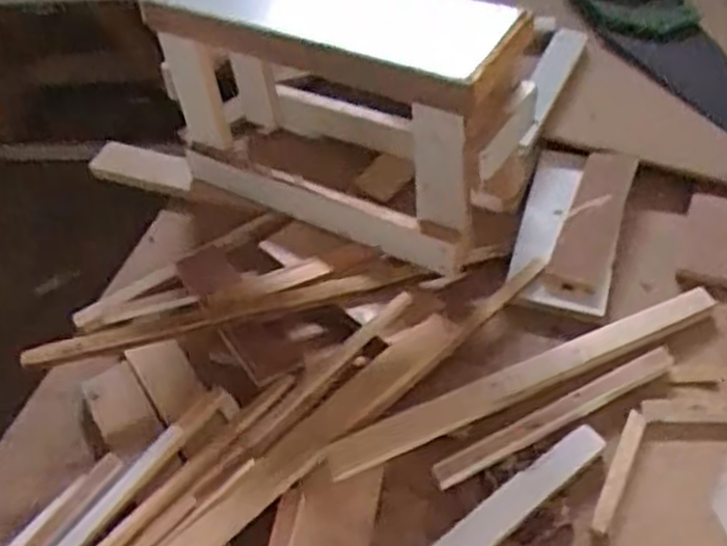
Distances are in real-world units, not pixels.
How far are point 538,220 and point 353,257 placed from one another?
0.199m

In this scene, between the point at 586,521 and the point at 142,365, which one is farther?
the point at 142,365

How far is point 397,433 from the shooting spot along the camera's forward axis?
2.378 ft

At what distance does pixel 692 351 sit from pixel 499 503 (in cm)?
24.6

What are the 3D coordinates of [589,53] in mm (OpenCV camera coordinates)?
(273, -265, 991)

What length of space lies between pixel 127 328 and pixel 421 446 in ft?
1.009

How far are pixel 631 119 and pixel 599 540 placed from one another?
540 mm

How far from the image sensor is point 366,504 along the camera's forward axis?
70.2cm

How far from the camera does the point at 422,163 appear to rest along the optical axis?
0.769m

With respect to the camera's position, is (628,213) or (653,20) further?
(653,20)

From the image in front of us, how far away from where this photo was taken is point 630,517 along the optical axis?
68.2 cm

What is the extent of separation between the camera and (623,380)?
0.749 m

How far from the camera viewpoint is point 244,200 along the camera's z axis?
937 millimetres

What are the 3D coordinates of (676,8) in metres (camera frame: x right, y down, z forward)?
(0.379, -0.319, 0.995)

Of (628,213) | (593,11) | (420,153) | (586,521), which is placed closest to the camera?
(586,521)

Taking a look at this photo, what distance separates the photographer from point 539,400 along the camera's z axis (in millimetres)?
747

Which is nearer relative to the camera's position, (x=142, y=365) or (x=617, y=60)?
(x=142, y=365)

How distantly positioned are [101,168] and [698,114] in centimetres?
75.0

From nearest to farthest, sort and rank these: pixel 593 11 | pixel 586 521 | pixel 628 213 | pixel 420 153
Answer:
pixel 586 521 < pixel 420 153 < pixel 628 213 < pixel 593 11

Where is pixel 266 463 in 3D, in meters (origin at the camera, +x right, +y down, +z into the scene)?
(-0.085, 0.165, 0.706)

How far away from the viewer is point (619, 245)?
2.758 feet

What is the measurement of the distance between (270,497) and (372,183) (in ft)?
1.327

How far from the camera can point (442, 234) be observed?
812mm
